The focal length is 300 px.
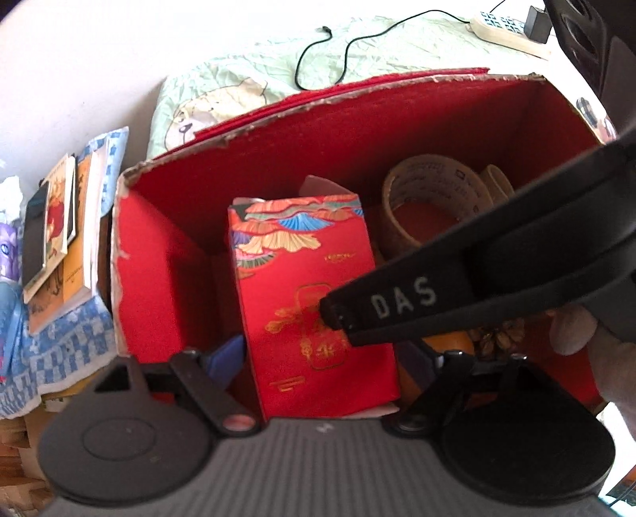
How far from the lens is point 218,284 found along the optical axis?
0.237 m

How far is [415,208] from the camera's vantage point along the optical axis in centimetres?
24.7

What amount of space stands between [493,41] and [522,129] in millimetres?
350

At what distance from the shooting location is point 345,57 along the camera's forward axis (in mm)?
337

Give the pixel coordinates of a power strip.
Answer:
(508, 31)

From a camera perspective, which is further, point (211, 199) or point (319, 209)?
point (211, 199)

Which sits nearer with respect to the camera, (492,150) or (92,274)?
(492,150)

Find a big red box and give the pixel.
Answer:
(318, 131)

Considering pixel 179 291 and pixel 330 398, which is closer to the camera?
pixel 330 398

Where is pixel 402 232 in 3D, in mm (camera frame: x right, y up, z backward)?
(47, 20, -182)

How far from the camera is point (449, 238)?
4.8cm

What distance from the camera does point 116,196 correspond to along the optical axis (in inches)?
5.00

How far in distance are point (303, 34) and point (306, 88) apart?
0.174 meters

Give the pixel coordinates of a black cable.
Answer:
(298,65)

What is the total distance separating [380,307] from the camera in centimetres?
7.1

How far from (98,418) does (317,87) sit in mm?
383

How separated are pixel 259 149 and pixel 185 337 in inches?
4.69

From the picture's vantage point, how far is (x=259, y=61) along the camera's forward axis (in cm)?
36.7

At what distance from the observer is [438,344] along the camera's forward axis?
0.542ft

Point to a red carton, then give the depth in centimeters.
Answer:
(313, 302), 14.7 centimeters

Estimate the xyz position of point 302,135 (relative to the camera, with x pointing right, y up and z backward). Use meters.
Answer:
(-0.015, 0.072, -0.155)
